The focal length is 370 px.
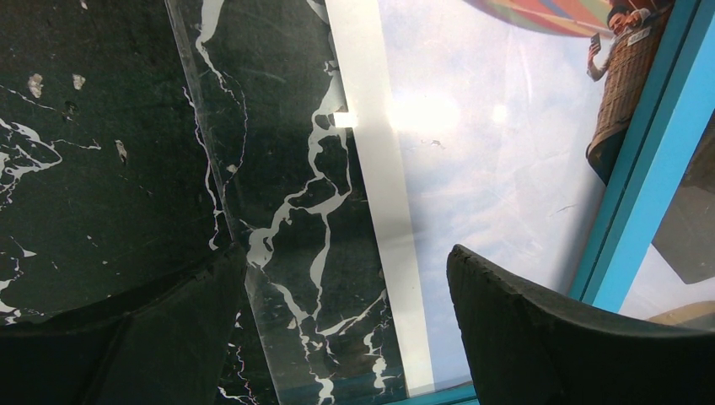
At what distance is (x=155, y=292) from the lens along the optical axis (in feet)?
0.30

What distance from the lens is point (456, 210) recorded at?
0.546 ft

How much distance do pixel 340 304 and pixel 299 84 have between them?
10.8 centimetres

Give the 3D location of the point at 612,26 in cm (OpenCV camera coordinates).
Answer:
(10.0, -6.8, 13.7)

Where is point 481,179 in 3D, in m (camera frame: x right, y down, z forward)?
(0.057, -0.012, 0.160)

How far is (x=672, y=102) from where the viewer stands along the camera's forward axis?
0.14 m

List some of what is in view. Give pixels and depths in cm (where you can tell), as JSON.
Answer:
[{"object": "frame bar", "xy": [649, 194], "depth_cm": 15.6}, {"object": "clear pane", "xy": [278, 169]}]

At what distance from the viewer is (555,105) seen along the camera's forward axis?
0.15 meters

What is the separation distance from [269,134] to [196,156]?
2.8 centimetres

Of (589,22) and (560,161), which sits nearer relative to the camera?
(589,22)

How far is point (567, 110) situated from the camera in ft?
0.50

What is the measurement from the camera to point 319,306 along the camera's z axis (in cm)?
18.0

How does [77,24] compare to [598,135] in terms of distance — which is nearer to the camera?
[77,24]

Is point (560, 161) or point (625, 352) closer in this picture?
point (625, 352)

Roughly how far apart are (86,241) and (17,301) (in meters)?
0.04

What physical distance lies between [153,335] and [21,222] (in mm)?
92

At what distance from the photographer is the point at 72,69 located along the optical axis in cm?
11.0

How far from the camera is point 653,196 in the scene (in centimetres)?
15.7
